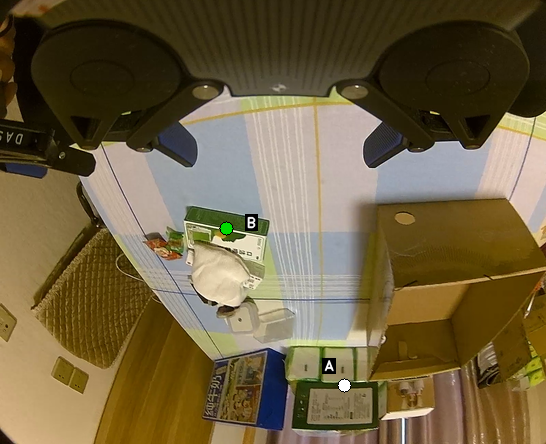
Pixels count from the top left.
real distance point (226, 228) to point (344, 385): 480mm
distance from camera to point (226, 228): 331mm
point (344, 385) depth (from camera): 518mm
